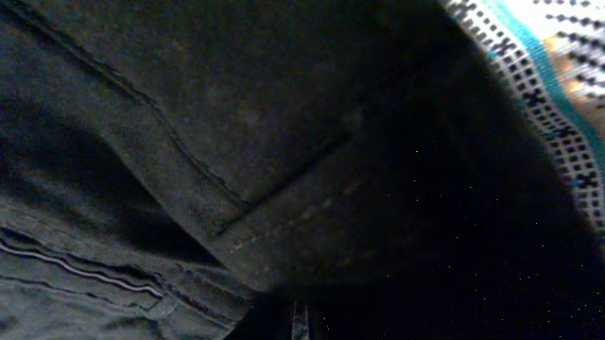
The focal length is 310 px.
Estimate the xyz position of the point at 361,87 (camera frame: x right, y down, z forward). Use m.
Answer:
(0.014, -0.019, 0.070)

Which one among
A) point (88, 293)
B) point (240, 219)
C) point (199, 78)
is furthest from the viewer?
point (88, 293)

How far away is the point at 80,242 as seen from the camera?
0.119 metres

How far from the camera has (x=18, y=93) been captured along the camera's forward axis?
0.290 feet

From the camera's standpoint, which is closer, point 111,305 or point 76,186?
point 76,186

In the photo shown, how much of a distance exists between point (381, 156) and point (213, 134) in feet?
0.150

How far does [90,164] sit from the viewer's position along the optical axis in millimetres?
103

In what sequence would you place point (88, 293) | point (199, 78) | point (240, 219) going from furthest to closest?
point (88, 293) → point (240, 219) → point (199, 78)

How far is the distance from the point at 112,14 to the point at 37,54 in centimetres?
2.8

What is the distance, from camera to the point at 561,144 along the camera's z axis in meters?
0.071

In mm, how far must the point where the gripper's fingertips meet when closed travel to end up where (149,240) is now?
59

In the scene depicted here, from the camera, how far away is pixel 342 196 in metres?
0.085

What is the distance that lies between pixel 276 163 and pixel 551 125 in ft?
0.217

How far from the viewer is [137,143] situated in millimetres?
95

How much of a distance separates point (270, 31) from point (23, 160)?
0.098 m

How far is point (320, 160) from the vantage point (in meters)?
0.081

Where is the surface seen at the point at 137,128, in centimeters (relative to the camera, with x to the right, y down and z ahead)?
(-4.9, -1.2, 9.2)

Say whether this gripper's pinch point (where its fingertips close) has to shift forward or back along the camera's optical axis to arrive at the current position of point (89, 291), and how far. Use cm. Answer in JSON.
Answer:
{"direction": "forward", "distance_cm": 3.9}

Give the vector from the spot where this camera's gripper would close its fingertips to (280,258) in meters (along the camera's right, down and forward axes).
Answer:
(-0.006, -0.006, 0.003)

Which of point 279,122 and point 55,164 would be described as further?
point 55,164

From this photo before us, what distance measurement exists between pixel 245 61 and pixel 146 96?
1.29 inches

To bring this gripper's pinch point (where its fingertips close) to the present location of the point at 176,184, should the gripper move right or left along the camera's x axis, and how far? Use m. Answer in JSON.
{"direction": "left", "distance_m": 0.040}

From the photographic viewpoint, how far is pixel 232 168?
90 mm

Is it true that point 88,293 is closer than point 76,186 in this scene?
No

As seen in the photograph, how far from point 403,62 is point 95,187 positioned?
10.6 centimetres

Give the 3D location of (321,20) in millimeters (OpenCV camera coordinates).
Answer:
(5, -31, 64)

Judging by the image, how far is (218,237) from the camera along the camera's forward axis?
4.04 inches
